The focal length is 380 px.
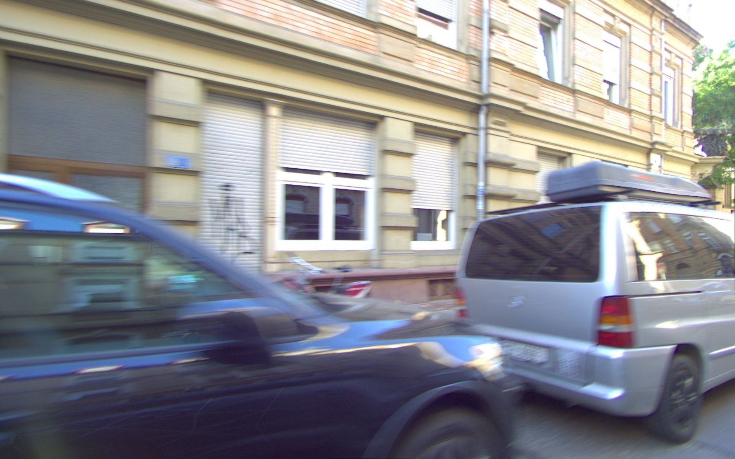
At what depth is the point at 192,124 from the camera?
526 centimetres

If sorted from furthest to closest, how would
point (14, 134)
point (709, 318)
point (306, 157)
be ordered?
point (306, 157), point (14, 134), point (709, 318)

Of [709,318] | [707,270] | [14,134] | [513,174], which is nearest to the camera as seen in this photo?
[709,318]

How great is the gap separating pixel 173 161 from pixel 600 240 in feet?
16.3

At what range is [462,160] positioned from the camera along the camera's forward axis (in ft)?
26.1

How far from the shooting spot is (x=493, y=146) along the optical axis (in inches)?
318

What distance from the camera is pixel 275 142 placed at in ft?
19.5

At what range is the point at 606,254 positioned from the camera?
2.77 metres

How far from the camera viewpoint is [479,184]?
7923mm

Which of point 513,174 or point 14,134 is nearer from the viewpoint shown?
point 14,134

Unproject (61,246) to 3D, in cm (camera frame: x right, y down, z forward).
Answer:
(-99, 5, 121)

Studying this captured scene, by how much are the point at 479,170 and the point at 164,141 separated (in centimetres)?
582

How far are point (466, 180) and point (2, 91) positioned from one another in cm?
735

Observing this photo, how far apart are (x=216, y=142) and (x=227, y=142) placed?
0.55 ft

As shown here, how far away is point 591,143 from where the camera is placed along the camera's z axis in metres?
10.3

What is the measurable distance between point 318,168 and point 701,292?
5.25m

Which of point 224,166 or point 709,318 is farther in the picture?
point 224,166

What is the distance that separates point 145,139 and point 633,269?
5.76m

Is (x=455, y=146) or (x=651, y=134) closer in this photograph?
(x=455, y=146)

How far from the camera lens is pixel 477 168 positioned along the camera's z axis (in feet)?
25.9

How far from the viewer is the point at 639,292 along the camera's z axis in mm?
2827

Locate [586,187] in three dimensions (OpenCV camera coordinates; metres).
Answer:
(1.84, -0.37, 3.21)

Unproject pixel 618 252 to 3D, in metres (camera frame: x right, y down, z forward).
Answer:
(1.80, 0.14, 2.74)
